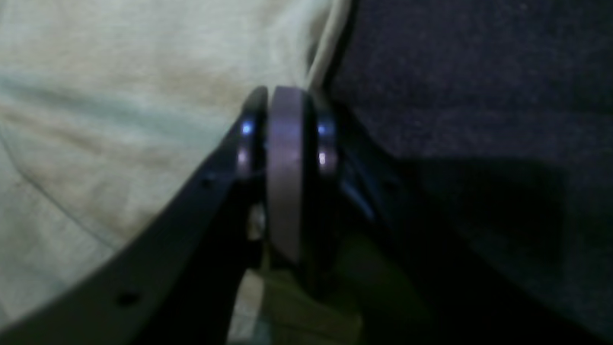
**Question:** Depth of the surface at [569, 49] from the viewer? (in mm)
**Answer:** around 111 millimeters

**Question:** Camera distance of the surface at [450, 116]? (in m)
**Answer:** around 0.121 meters

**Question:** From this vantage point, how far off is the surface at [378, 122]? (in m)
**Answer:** around 0.126 meters

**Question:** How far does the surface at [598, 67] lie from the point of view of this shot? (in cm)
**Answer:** around 11.0 centimeters

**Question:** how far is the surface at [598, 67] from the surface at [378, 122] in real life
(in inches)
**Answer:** around 2.3 inches

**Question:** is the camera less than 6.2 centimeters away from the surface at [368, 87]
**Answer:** no

